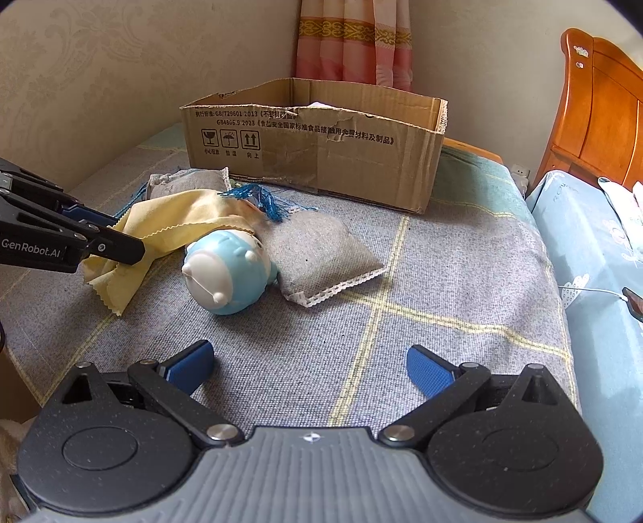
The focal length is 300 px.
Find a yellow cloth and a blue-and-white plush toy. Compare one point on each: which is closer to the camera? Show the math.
Yellow cloth: pixel (170, 222), depth ≈ 19.6 cm
Blue-and-white plush toy: pixel (228, 269), depth ≈ 14.0 cm
Compare the depths: 14.0 < 19.6
Answer: blue-and-white plush toy
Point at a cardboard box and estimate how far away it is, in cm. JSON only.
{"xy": [371, 149], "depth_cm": 21.5}
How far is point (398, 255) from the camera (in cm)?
21.2
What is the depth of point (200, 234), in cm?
19.2
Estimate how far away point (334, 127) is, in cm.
21.4
